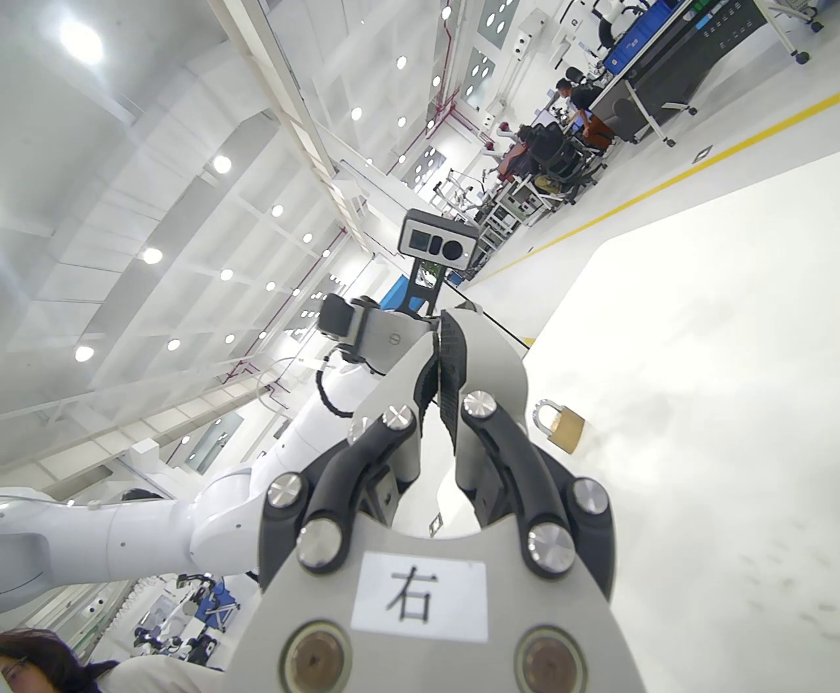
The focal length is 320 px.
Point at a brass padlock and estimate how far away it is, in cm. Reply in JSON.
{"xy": [564, 432], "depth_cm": 35.6}
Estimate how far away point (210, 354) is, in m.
5.03
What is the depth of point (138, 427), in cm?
403.8
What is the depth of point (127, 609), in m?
2.81
